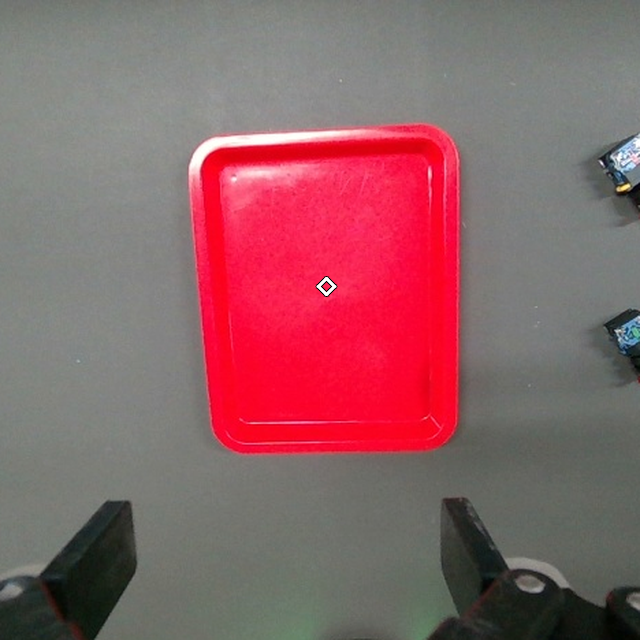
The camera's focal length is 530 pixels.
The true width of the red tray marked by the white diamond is 26.9 centimeters.
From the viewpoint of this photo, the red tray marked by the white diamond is 56.5 centimeters away.
